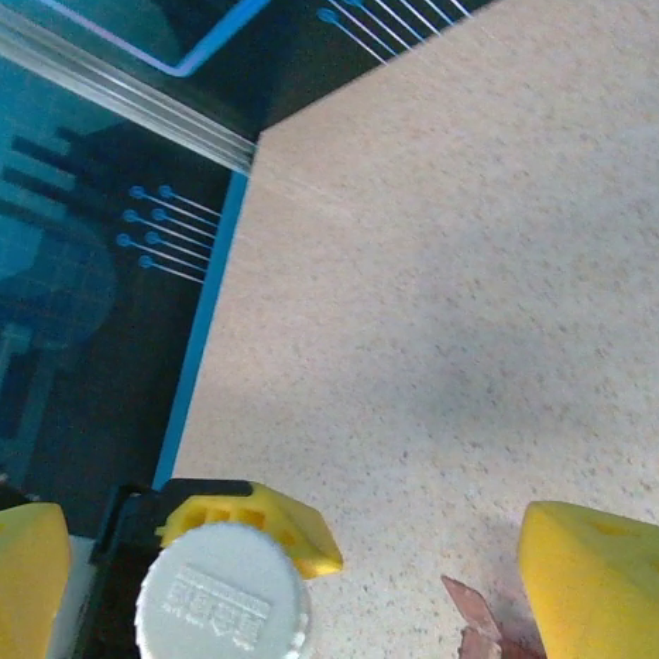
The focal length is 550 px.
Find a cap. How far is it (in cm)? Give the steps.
Position in the image: (223, 599)
Edges: (141, 590), (306, 590)
Apparent span = 306 - 141 = 165 px
Physical span ≈ 4.1 cm
Distance = focal length × physical span / apparent span = 550 × 4.1 / 165 = 13.7 cm
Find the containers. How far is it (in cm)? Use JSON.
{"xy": [473, 628], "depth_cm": 31.8}
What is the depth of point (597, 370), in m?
0.325
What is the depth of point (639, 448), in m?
0.295
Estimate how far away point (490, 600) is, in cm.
33.6
